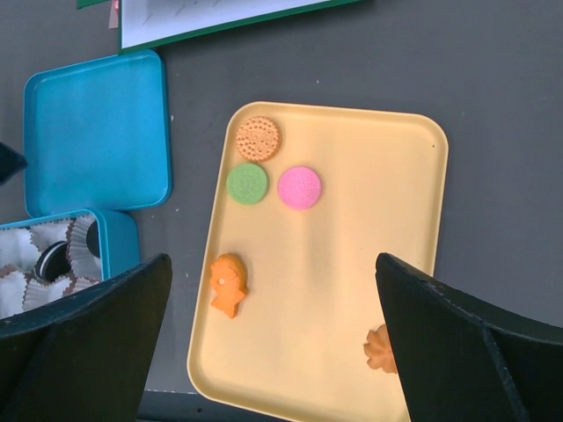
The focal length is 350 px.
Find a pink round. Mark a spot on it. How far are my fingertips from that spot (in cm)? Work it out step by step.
Where the fingertips would meet: pixel (272, 260), depth ≈ 14.9 cm
Pink round: pixel (300, 186), depth ≈ 35.1 cm
Ahead = object depth − fingertip depth = 35.1 − 14.9 = 20.2 cm
Right of the fingertips ≈ 2.3 cm
Down from the fingertips ≈ -4.8 cm
Straight-line distance = √(ahead² + right² + down²) = √(20.2² + 2.3² + (-4.8)²) = 20.9 cm
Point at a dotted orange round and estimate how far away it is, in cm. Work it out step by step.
Pixel: (259, 138)
Edge pixels: (236, 139), (280, 139)
Apparent size = 280 − 236 = 44 px
Physical size ≈ 4.8 cm
Depth = focal length × physical size / apparent size = 350 × 4.8 / 44 = 38.2 cm
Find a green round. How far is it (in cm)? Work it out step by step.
Pixel: (247, 179)
Edge pixels: (226, 183), (267, 183)
Apparent size = 267 − 226 = 41 px
Physical size ≈ 4.4 cm
Depth = focal length × physical size / apparent size = 350 × 4.4 / 41 = 37.6 cm
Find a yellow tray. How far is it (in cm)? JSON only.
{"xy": [288, 360], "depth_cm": 34.0}
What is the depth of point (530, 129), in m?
0.32
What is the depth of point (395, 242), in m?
0.33
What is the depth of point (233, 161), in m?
0.37
